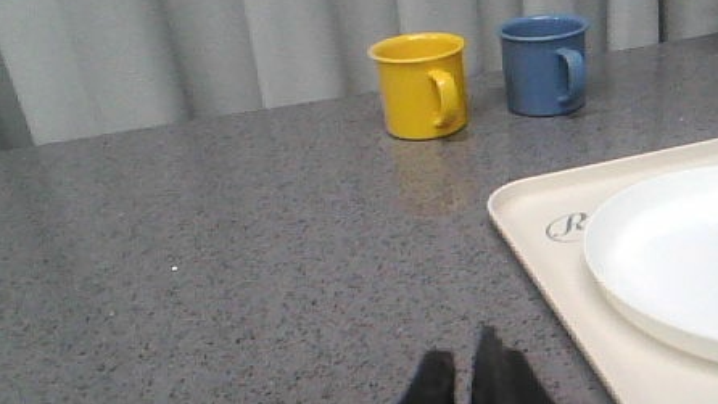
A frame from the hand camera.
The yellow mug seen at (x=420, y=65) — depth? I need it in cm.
59.4 centimetres
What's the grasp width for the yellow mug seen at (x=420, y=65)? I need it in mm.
67 millimetres
